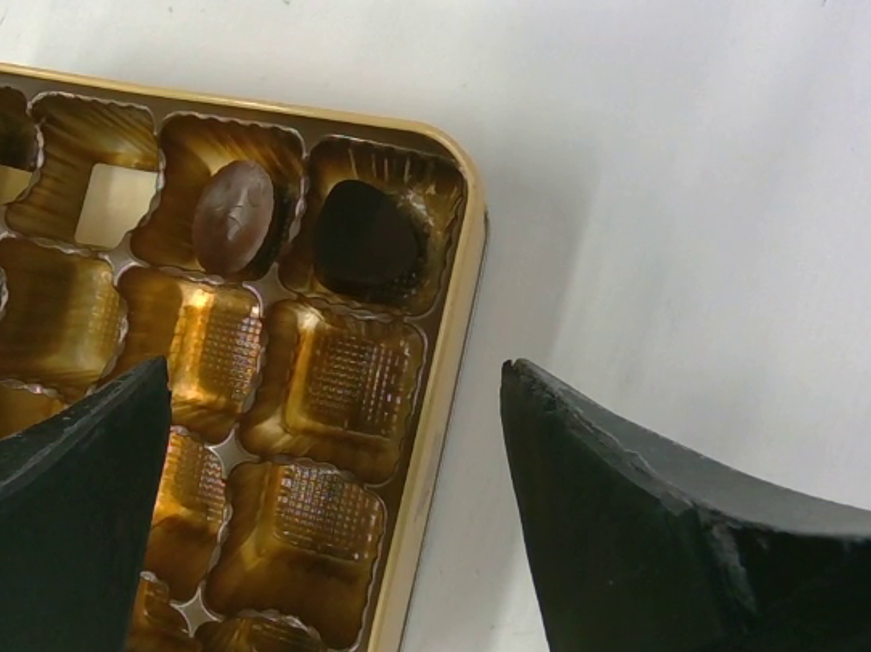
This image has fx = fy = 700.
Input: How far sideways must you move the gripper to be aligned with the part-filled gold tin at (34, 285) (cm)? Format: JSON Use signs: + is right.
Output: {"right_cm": -9.2}
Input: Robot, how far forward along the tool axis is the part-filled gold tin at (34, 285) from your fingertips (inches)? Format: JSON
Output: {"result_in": 2.1}
